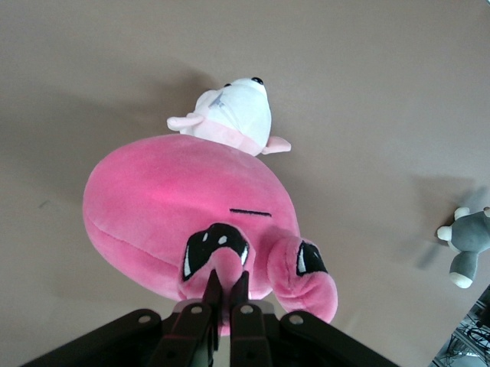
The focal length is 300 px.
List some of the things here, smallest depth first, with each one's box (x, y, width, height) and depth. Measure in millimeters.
- white plush toy: [167, 77, 124, 79], 354 mm
- gray plush toy: [437, 207, 53, 81], 769 mm

